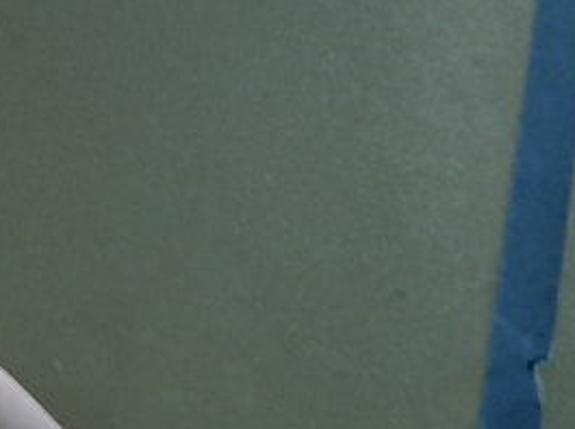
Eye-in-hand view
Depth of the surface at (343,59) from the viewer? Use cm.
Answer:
18.5
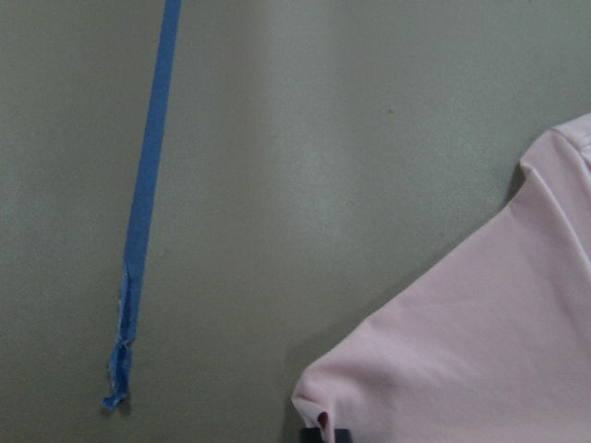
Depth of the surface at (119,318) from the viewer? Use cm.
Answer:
17.6
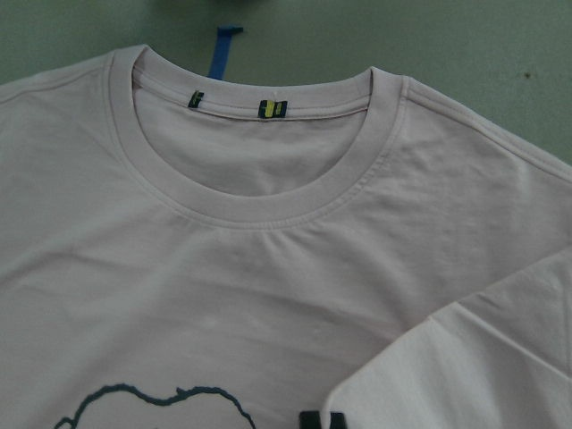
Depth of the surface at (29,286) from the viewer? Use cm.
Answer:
24.7
